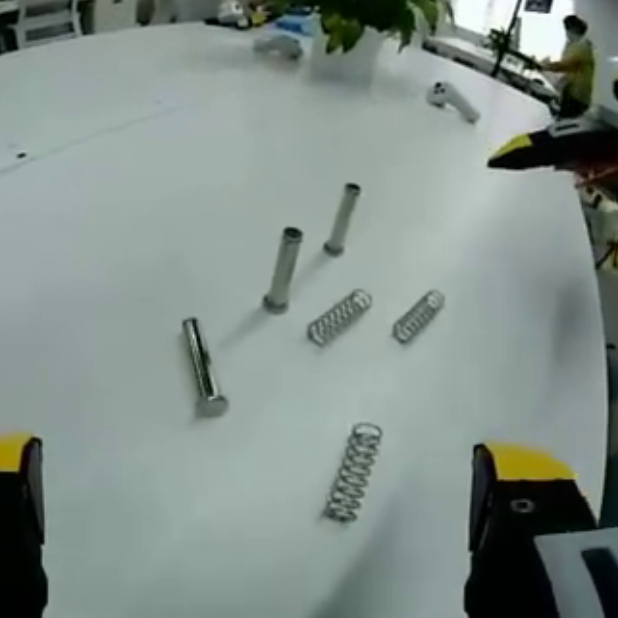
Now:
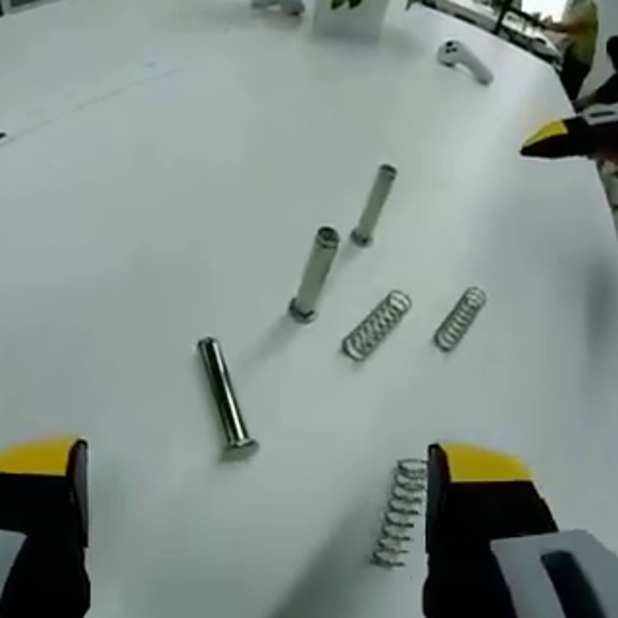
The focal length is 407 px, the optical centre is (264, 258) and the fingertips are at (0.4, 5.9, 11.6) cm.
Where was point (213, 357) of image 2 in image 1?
[195, 333]
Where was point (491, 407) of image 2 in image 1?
[446, 391]
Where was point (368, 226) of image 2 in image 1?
[339, 238]
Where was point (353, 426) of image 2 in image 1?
[313, 398]
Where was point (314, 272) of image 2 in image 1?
[283, 267]
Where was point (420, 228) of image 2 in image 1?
[389, 242]
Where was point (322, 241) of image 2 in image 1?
[288, 238]
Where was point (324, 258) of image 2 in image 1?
[290, 254]
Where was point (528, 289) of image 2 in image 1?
[491, 295]
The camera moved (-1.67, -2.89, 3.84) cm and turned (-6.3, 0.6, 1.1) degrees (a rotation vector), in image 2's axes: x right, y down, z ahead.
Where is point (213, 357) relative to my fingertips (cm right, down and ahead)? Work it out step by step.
Match in image 1: (195, 333)
Lens distortion: small
Corrected for the turn = (195, 333) rotated by (6.3, -0.6, -1.1) degrees = (193, 289)
Disparity in y = 289 − 357 = -68 px
Pixels from centre = 289 − 258 = 31 px
Depth = (focal length × move down − pixels from centre × move ahead) / disparity = (407 × (-2.89) − 31 × 3.84) / (-68) = (-1176.23 − 119.04) / (-68) = -1295.27 / (-68) = 19.0 cm
Right of the camera ≈ -2.4 cm
Down from the camera ≈ 4.8 cm
From the fingertips = (right, down, depth) − fingertips = (-2.4, 4.8, 19.0) − (0.4, 5.9, 11.6) = (-2.8, -1.1, 7.4) cm
Between the fingers? no
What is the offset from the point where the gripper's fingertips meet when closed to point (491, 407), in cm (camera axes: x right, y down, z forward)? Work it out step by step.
Match in image 1: (446, 391)
Lens distortion: too large to triangulate
Depth by eye ≈ 19.4 cm
Right of the camera ≈ 12.9 cm
Down from the camera ≈ 8.4 cm
From the fingertips = (right, down, depth) − fingertips = (12.9, 8.4, 19.4) − (0.4, 5.9, 11.6) = (12.5, 2.5, 7.8) cm
Between the fingers? no
